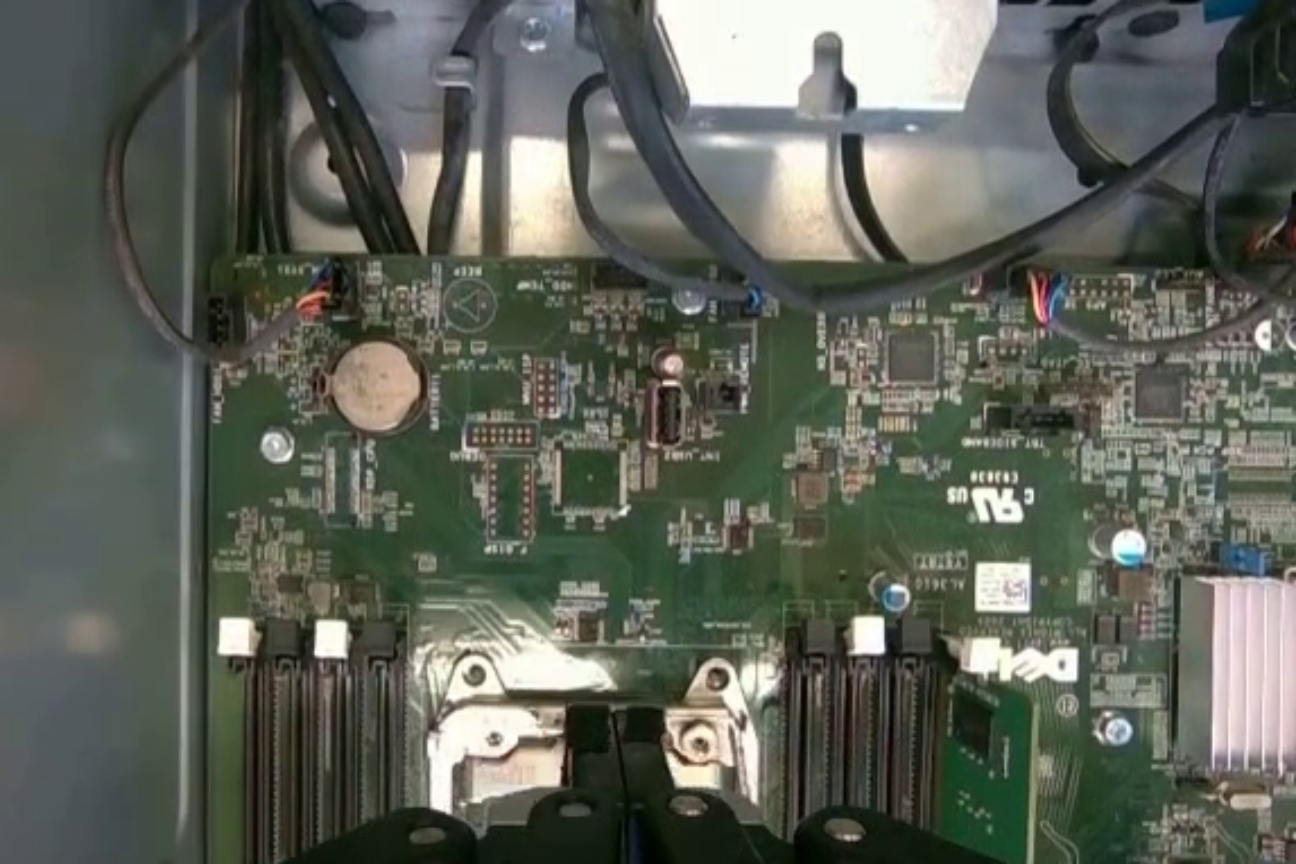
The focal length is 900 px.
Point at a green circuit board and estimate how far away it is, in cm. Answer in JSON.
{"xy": [568, 476], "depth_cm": 20.7}
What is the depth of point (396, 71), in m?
0.223
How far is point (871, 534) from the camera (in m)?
0.207
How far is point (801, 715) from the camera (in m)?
0.205
